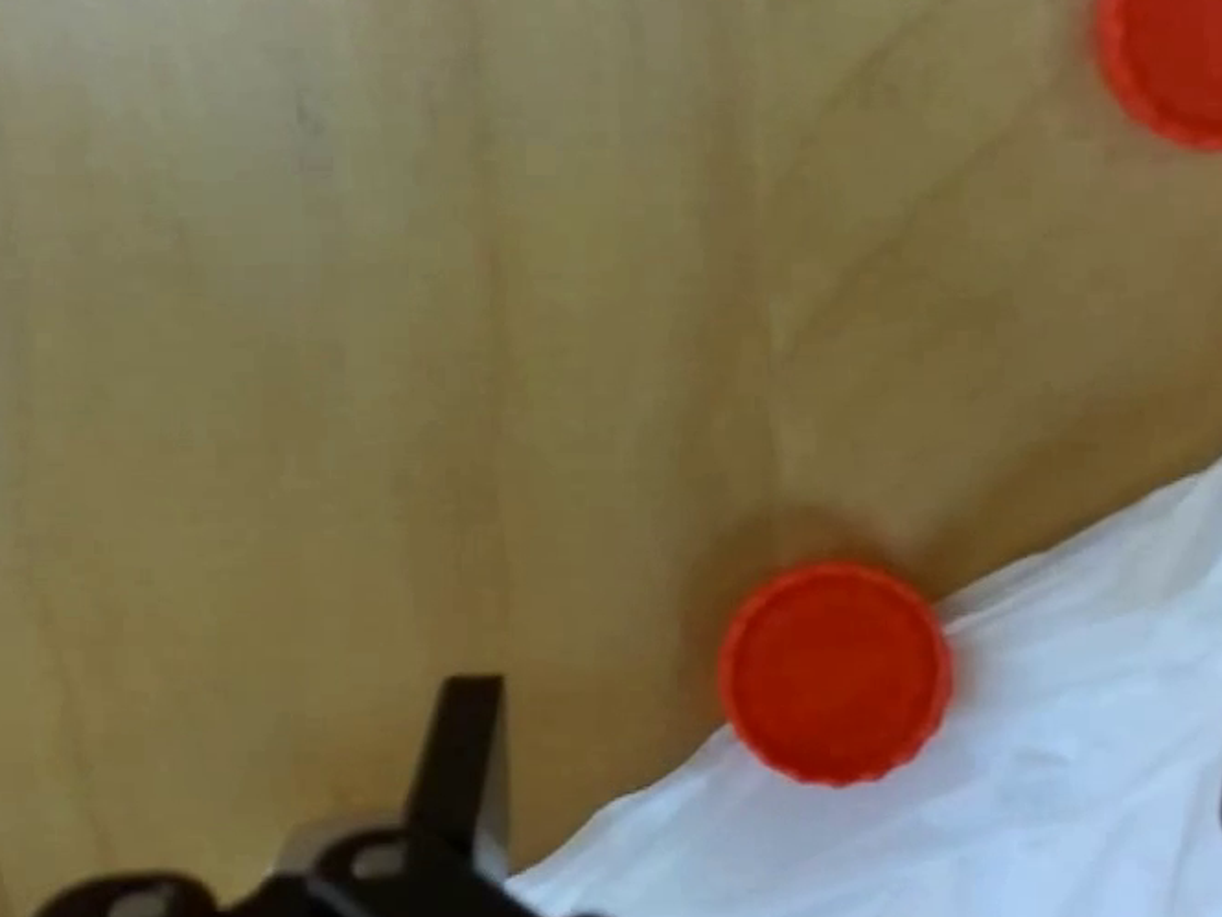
### Can you tell whether the red disc located at [838, 671] is broader than 2 centimeters?
yes

### What is the direct line distance between the red disc located at [838, 671] and the crumpled white napkin located at [1095, 855]? Roughly is fine. Tell me briefly.
roughly 6 centimeters

